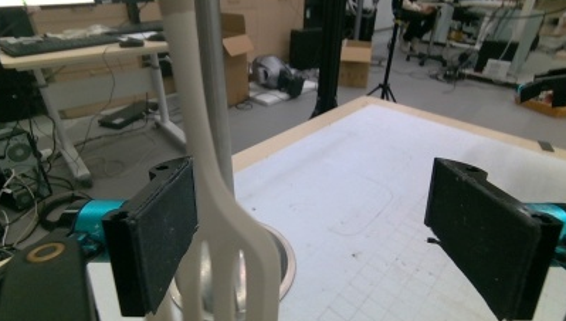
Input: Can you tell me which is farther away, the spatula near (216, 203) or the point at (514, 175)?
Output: Farther: the point at (514, 175)
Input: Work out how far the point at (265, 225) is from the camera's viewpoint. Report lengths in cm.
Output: I'd estimate 42.0 cm.
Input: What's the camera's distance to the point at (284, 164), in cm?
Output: About 55.9 cm.
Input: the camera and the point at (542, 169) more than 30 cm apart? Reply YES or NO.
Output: YES.
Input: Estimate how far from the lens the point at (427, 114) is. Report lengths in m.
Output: It's roughly 0.781 m from the lens.
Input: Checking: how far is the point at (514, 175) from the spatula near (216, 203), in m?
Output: Looks like 0.606 m.
